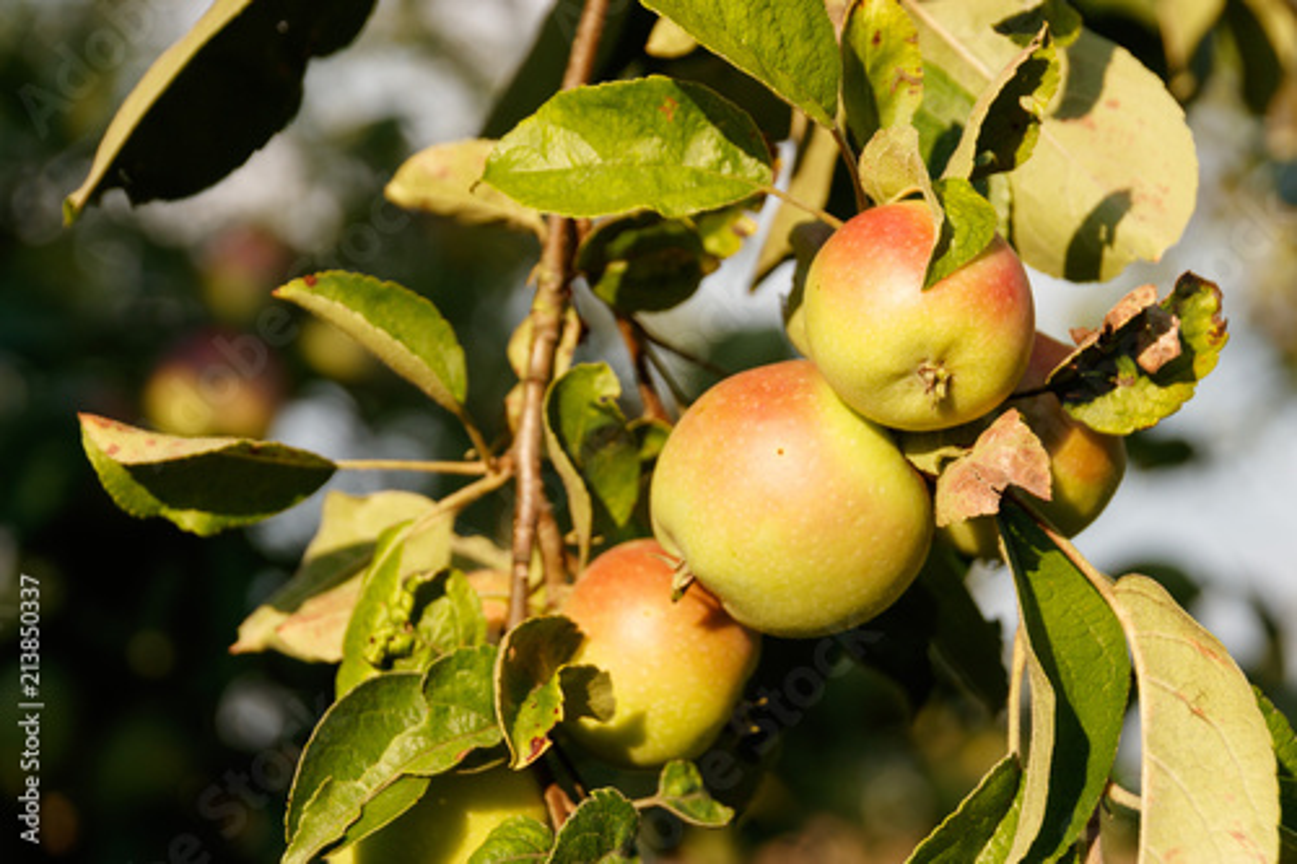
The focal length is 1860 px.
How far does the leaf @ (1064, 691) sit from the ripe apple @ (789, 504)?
The leaf @ (1064, 691) lies at a distance from the ripe apple @ (789, 504) of about 0.073m.
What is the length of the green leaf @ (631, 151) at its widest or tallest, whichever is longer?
The true length of the green leaf @ (631, 151), not its pixel size, is 0.062m.
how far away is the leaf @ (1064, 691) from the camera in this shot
The range from the camera to the leaf @ (1064, 691) is 0.407m.
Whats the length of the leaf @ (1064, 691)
The object referred to as the leaf @ (1064, 691) is roughly 0.076m long.
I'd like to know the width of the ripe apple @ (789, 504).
The real width of the ripe apple @ (789, 504) is roughly 0.064m.
